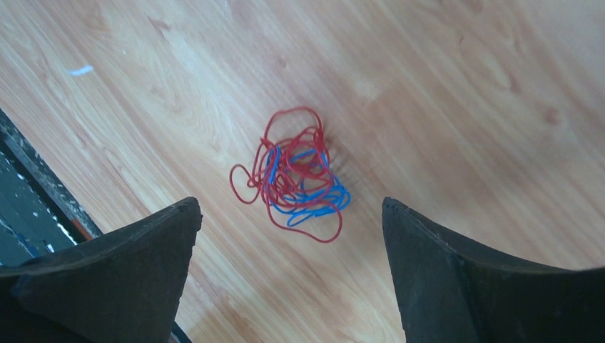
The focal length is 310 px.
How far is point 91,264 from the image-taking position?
7.4 centimetres

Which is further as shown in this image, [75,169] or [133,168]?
[75,169]

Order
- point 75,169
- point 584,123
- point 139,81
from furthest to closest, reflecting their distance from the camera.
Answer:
point 75,169 → point 139,81 → point 584,123

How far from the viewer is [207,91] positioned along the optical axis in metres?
0.25

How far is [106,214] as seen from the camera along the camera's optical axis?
0.31 metres

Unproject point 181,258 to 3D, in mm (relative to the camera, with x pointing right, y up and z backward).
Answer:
(-49, -36, -126)

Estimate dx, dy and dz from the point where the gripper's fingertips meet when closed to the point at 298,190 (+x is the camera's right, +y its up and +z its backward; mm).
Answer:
(5, 1, -98)

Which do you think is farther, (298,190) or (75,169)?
(75,169)

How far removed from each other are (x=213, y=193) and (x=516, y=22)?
0.25 m

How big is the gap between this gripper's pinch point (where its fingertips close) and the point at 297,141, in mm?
98

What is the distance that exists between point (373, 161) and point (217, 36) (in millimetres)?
155

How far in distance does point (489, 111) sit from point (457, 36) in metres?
0.05

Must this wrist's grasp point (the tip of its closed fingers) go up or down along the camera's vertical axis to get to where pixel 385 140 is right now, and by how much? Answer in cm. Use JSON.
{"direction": "up", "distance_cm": 3.9}

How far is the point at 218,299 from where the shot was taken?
29.6 cm

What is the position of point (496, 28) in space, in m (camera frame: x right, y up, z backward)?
(0.123, 0.088, -0.189)

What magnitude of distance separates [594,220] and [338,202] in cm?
16.6

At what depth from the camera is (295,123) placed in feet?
0.78

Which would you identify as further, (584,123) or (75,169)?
(75,169)

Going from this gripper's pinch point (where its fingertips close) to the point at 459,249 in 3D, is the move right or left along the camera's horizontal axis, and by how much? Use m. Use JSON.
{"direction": "right", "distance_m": 0.049}

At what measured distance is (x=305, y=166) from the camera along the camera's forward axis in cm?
24.2

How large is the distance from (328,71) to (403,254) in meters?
0.15

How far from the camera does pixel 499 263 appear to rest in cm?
7.0

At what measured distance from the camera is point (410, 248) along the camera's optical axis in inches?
4.17

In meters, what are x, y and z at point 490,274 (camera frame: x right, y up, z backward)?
(0.038, -0.021, -0.061)

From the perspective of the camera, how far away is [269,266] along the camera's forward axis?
0.27m

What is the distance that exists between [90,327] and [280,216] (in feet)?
0.62

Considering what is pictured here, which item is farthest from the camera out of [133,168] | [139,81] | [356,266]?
[133,168]
